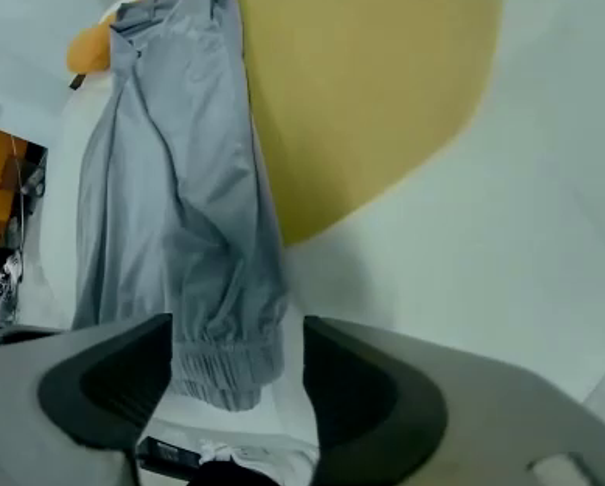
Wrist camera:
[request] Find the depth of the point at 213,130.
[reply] roughly 12.1cm
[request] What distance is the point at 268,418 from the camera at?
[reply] roughly 13.4cm
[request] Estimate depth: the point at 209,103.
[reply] roughly 12.2cm
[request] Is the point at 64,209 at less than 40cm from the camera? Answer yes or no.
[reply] yes
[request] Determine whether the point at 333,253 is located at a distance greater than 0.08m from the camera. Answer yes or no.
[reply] yes
